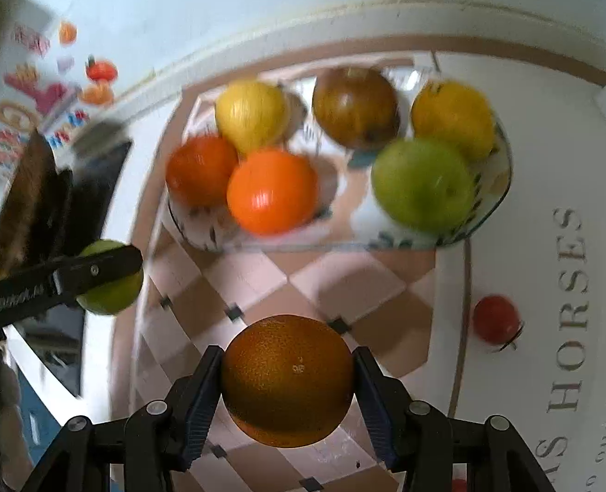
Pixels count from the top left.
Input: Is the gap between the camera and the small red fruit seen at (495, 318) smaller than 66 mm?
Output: No
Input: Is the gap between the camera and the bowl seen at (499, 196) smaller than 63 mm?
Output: No
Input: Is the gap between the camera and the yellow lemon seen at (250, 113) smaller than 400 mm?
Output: Yes
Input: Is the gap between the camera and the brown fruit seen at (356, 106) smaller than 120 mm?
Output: No
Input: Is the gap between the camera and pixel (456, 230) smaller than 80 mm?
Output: No
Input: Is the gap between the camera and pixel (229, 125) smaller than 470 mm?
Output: Yes
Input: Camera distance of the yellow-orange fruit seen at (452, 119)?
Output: ~131 mm
